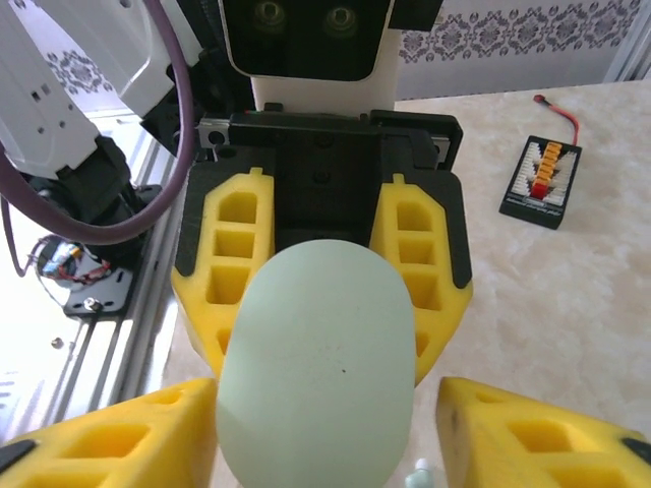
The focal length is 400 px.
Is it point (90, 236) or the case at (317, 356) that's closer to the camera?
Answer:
The case at (317, 356).
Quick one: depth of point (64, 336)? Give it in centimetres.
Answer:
41.6 cm.
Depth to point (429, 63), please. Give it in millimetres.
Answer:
654 mm.
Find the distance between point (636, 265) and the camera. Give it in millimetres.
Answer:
420 mm.
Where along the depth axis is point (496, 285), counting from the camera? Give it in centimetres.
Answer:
41.9 cm.
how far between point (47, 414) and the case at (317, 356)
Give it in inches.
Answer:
15.9 in.
